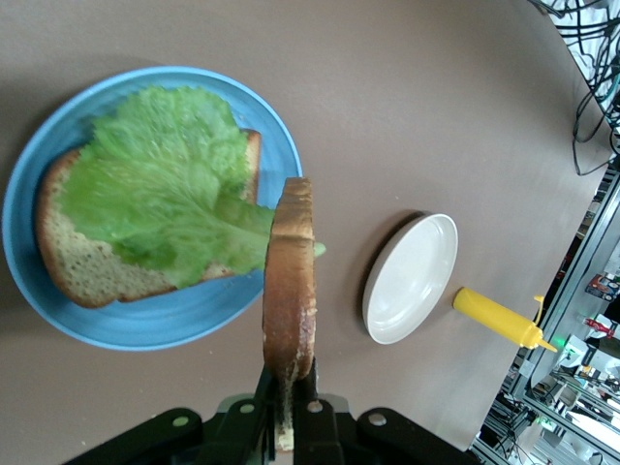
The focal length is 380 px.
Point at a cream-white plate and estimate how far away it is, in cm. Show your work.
Pixel: (410, 275)
Edges: (375, 339), (442, 214)
Size in the image = sqrt((442 - 375)**2 + (339 - 214)**2) = 142 px
Physical size ~ 19.8 cm
Distance = focal length * physical size / size in the image = 380 * 19.8 / 142 = 53.0 cm
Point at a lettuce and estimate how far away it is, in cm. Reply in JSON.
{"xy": [158, 179], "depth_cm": 22.0}
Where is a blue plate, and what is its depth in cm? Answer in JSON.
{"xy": [169, 320], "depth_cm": 29.5}
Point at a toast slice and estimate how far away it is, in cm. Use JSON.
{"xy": [91, 275], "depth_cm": 23.1}
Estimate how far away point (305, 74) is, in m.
0.310
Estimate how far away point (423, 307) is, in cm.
60.0
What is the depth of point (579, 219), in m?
1.245
